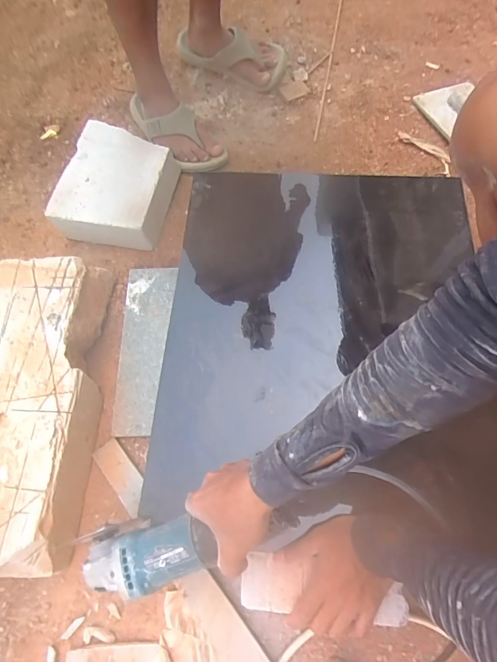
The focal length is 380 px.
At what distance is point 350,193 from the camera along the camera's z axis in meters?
0.643

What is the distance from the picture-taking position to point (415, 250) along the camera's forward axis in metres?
0.603

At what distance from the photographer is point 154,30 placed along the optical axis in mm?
687

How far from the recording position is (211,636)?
0.484 meters

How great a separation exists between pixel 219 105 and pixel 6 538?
96.4cm

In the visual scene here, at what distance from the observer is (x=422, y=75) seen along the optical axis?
0.938m

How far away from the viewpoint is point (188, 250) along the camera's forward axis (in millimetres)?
632

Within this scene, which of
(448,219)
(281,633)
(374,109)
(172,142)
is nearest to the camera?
(281,633)

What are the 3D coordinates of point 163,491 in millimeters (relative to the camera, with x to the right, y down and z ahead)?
(-108, 205, 481)

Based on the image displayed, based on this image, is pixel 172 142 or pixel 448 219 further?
pixel 172 142

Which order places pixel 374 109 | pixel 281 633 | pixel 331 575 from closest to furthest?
pixel 331 575
pixel 281 633
pixel 374 109

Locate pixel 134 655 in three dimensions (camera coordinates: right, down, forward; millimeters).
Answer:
(-149, 425, 493)

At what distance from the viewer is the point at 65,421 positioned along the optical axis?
52.4cm

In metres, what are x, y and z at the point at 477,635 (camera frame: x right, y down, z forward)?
(0.161, 0.215, 0.266)

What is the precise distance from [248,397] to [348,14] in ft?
3.734

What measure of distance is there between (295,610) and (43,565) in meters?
0.323

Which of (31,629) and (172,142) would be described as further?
(172,142)

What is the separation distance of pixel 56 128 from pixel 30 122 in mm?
79

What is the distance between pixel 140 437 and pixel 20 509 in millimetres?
177

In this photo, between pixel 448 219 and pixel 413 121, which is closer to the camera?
pixel 448 219

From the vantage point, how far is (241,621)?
0.490 meters

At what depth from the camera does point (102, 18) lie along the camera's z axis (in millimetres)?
1123

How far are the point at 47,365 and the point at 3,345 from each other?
0.085 m
